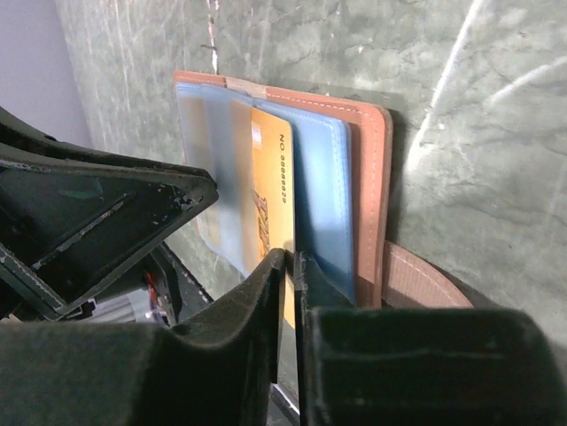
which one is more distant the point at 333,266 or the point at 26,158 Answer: The point at 26,158
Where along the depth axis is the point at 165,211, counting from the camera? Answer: Around 18.0 cm
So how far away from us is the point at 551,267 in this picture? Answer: Around 7.8 cm
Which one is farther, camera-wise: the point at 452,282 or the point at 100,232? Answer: The point at 100,232
